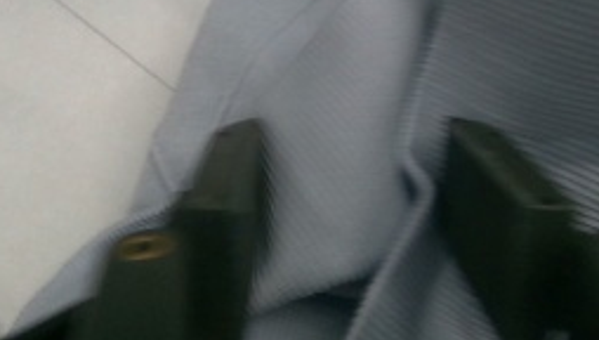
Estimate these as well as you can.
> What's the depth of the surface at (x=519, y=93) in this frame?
92 mm
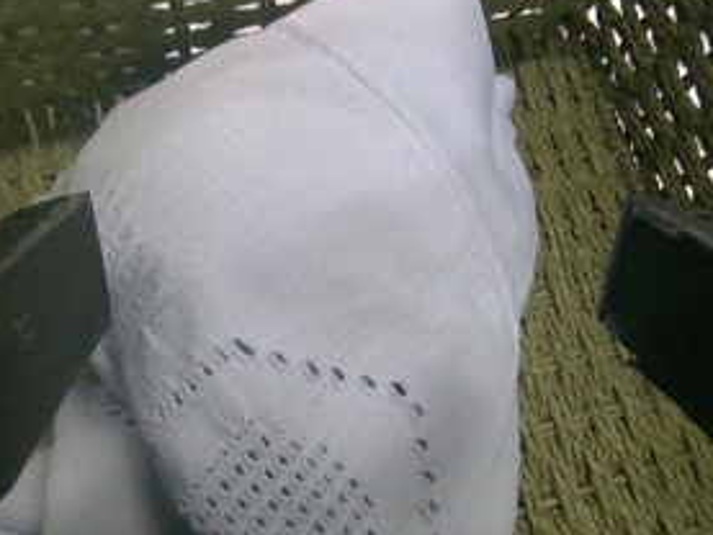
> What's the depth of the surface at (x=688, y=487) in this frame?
207 mm
